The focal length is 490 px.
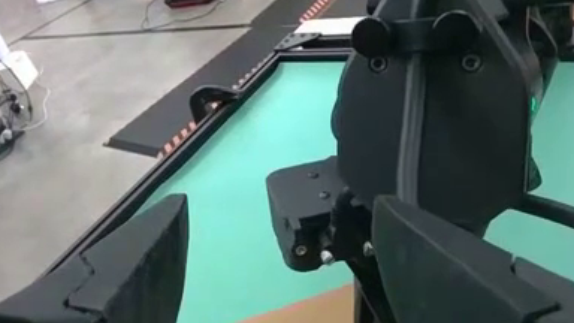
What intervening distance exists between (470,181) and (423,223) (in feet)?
0.25

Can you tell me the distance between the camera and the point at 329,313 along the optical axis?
1.149 ft

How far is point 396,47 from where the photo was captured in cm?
16.6

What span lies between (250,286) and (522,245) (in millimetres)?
253

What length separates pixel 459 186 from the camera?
0.16 meters

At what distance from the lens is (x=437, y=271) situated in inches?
3.23

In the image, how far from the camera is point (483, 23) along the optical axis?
0.16 m

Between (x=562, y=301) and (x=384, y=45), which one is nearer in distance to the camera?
(x=562, y=301)

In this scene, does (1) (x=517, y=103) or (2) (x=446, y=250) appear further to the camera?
(1) (x=517, y=103)

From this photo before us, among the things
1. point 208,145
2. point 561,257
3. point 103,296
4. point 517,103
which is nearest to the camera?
point 103,296

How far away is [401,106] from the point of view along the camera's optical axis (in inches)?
6.56

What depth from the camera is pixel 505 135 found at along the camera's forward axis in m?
0.16

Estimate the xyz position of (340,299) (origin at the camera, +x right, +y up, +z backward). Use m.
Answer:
(0.036, -0.097, -0.355)

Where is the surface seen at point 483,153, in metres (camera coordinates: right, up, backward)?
(0.062, 0.003, -0.160)

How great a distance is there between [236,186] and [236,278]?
0.501 ft

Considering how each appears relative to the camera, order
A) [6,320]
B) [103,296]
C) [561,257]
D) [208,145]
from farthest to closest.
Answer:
[208,145] → [561,257] → [103,296] → [6,320]

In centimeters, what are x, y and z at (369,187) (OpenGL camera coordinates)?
(2.9, -0.9, -17.5)

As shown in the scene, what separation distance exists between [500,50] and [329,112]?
0.58 metres

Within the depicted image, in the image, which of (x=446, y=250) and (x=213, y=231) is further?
(x=213, y=231)

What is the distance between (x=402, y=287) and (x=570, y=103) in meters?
0.65

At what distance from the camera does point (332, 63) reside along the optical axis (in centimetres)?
87.4

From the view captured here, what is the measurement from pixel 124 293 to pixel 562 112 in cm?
67.9

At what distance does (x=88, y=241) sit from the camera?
55.0cm
